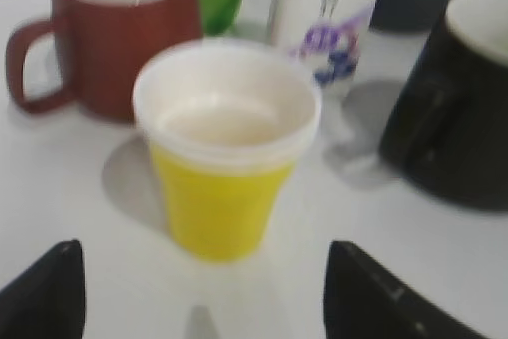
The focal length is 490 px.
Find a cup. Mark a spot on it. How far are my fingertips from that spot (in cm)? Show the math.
Where the fingertips would meet: at (202, 289), depth ≈ 12.0 cm
Cup: at (227, 111), depth ≈ 22.1 cm
Forward = object depth − fingertip depth = 22.1 − 12.0 = 10.1 cm
Right of the fingertips ≈ 1.4 cm
Down from the fingertips ≈ -5.0 cm
Total distance = √(forward² + right² + down²) = √(10.1² + 1.4² + (-5.0)²) = 11.4 cm
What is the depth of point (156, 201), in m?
0.255
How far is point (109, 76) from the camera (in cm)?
27.0
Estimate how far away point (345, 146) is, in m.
0.288
